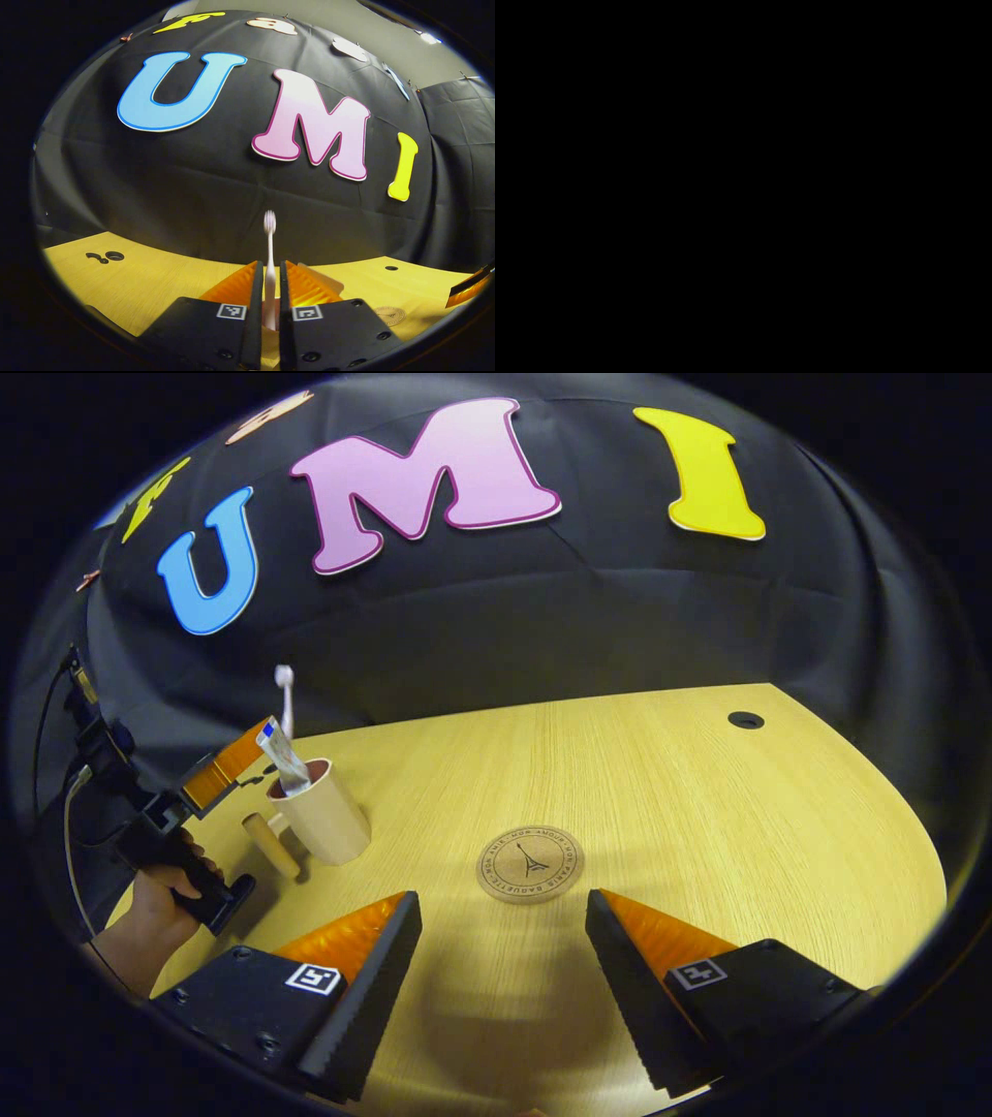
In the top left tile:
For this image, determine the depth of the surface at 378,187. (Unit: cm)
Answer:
42.4 centimeters.
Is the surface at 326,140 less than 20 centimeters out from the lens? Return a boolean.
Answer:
false
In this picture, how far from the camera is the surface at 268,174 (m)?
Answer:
About 0.374 meters from the camera.
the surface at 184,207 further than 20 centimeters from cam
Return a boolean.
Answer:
true
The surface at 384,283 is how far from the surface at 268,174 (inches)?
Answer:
Close to 17.6 inches.
